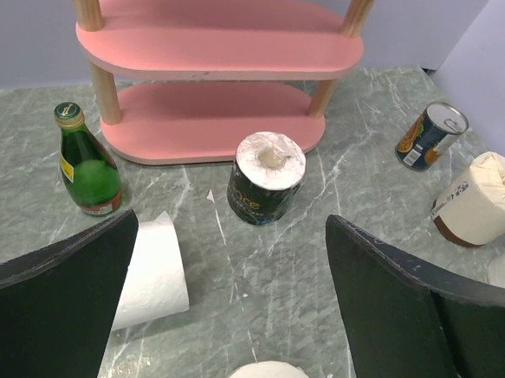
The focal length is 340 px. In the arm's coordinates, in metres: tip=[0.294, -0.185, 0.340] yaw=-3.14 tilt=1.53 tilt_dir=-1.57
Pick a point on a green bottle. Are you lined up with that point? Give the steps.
Green bottle: pixel (89, 169)
Spot straight below the gripper: (191, 356)
Offset right in the image ≈ -0.148 m
Offset up in the image ≈ 0.179 m
Image right, in the arm's axes = (cos(yaw), sin(yaw)) = (cos(-3.14), sin(-3.14)) = (-1.000, -0.002)
Image up, in the arm's axes = (-sin(yaw), cos(yaw)) = (0.002, -1.000)
Move = offset right · image right + offset up · image up = -0.148 · (-1.000, -0.002) + 0.179 · (0.002, -1.000) = (0.148, -0.179) m
New position = tip + move = (0.294, -0.185) + (0.148, -0.179) = (0.442, -0.364) m
Distance to move = √(0.148² + (-0.179)²) = 0.232 m
Lined up (within 0.02 m)? 0.232 ≥ 0.02, so no
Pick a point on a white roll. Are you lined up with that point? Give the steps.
White roll: pixel (154, 293)
Spot straight below the gripper: (191, 356)
Offset right in the image ≈ -0.047 m
Offset up in the image ≈ 0.042 m
Image right, in the arm's axes = (cos(yaw), sin(yaw)) = (cos(-3.14), sin(-3.14)) = (-1.000, -0.002)
Image up, in the arm's axes = (-sin(yaw), cos(yaw)) = (0.002, -1.000)
Move = offset right · image right + offset up · image up = -0.047 · (-1.000, -0.002) + 0.042 · (0.002, -1.000) = (0.047, -0.042) m
New position = tip + move = (0.294, -0.185) + (0.047, -0.042) = (0.341, -0.227) m
Distance to move = √(0.047² + (-0.042)²) = 0.063 m
Lined up (within 0.02 m)? 0.063 ≥ 0.02, so no
